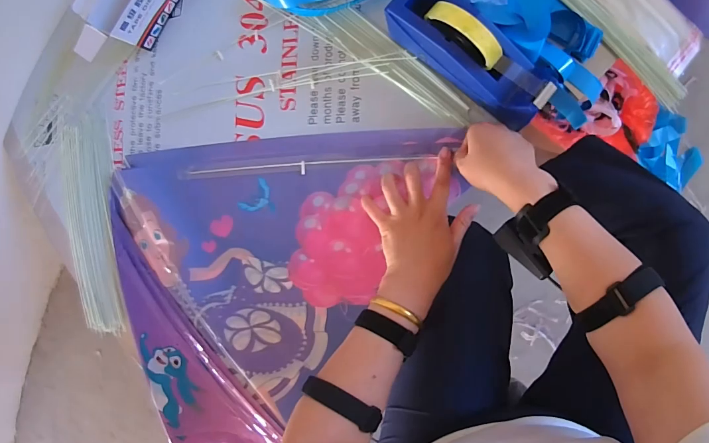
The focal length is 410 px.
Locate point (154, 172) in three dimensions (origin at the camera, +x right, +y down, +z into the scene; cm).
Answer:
(-30.2, -7.1, 55.7)

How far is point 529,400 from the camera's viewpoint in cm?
49.1

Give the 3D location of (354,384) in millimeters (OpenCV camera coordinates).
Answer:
(-3, 151, 360)

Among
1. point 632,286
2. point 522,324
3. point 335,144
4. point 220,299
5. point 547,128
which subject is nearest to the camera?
point 632,286

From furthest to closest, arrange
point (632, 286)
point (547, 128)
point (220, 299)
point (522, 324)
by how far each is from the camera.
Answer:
point (522, 324)
point (547, 128)
point (220, 299)
point (632, 286)

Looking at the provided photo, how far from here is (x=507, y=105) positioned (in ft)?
1.336

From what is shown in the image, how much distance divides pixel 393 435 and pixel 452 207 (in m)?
0.300

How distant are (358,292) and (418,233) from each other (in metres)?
0.133

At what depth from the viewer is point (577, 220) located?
12.37 inches

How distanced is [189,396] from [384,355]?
406 millimetres

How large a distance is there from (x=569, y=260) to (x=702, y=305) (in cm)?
20.5

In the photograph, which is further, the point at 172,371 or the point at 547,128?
the point at 547,128

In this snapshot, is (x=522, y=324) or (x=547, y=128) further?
(x=522, y=324)

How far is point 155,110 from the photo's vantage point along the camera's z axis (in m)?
0.562

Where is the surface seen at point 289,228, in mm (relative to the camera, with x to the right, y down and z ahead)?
(-86, 9, 537)

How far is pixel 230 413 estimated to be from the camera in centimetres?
58.8

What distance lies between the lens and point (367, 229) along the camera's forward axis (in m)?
0.523

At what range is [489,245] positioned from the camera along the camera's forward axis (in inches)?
18.76

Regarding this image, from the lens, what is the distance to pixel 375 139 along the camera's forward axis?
0.492 m

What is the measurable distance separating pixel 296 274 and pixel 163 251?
21.3 centimetres

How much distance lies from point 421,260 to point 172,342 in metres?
0.423

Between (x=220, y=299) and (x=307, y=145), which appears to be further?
(x=220, y=299)

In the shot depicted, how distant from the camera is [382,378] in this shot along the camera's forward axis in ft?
1.239
